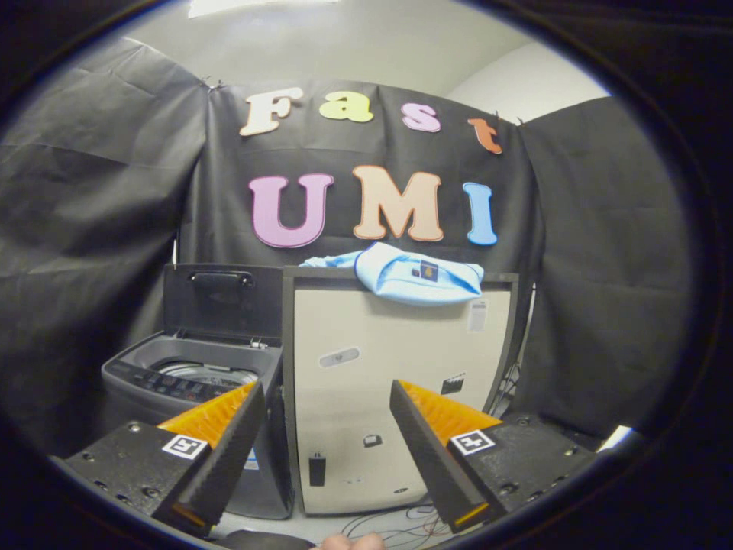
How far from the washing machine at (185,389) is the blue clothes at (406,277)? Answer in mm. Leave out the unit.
406

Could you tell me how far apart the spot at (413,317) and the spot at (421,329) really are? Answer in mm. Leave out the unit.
25

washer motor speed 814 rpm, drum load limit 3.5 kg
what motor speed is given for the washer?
814 rpm

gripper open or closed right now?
The gripper is open, with a wide gap between the two jaws.

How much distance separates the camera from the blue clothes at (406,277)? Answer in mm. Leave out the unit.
282

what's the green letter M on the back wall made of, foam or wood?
can't tell the material, but the M is tan/orange, not green

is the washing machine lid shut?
no, it's up

